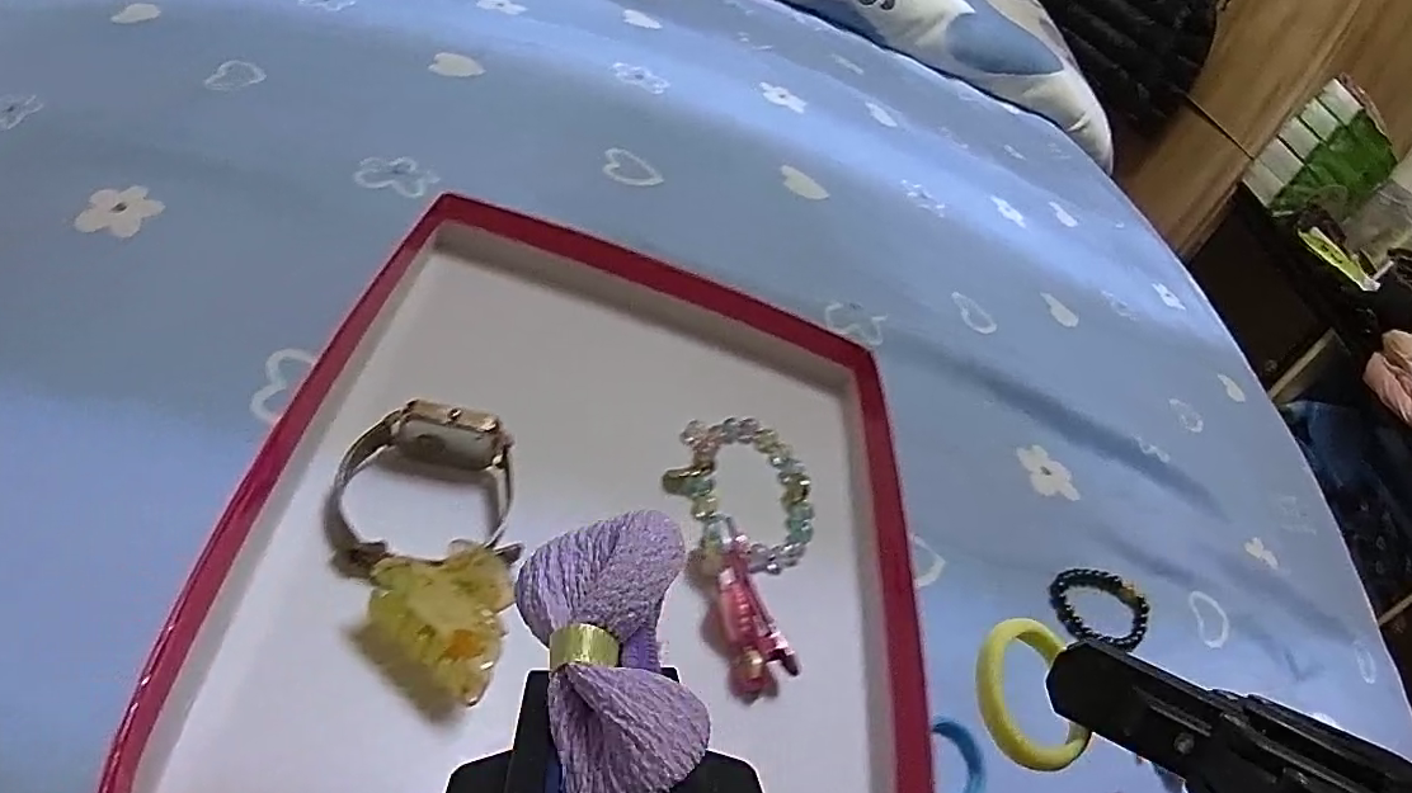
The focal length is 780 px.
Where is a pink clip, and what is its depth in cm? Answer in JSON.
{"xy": [753, 637], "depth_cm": 24.3}
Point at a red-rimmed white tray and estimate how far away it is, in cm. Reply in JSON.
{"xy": [267, 751], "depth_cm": 18.4}
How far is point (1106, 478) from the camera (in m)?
0.41
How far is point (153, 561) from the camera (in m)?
0.21
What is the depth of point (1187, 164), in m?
1.56
